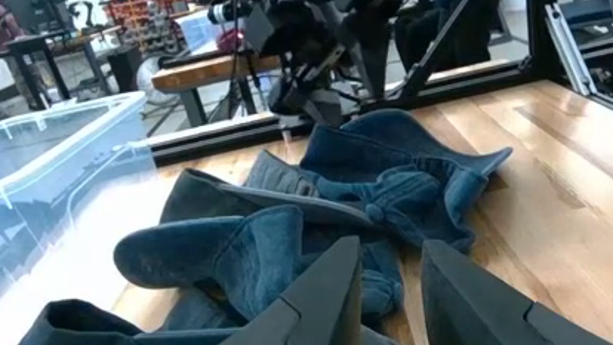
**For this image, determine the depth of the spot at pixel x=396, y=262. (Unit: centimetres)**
The spot at pixel x=396, y=262 sits about 37.2 cm away.

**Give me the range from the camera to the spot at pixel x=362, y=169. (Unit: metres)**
Estimated at 0.492 m.

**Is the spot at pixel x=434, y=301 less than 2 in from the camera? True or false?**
false

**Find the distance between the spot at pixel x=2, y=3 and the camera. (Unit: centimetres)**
I'd say 381.2 cm.

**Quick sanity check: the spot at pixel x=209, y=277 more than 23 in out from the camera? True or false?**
false

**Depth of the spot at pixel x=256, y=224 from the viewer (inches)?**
Around 12.7 in.

